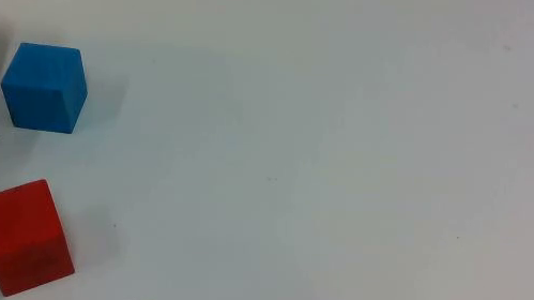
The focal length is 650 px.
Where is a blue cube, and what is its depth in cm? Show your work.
Location: (44, 87)
Endpoints: (39, 130), (49, 45)
Apparent span = sqrt((49 - 39)^2 + (130 - 45)^2) = 86 px
Actual span ≈ 6.8 cm
Distance = focal length * actual span / apparent span = 650 * 6.8 / 86 = 51.4 cm
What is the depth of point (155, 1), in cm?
63.7
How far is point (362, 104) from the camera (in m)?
0.539
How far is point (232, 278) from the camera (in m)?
0.434
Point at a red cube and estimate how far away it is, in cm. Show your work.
Location: (23, 237)
Endpoints: (7, 189), (38, 285)
Apparent span = sqrt((38 - 7)^2 + (285 - 189)^2) = 101 px
Actual span ≈ 6.6 cm
Distance = focal length * actual span / apparent span = 650 * 6.6 / 101 = 42.5 cm
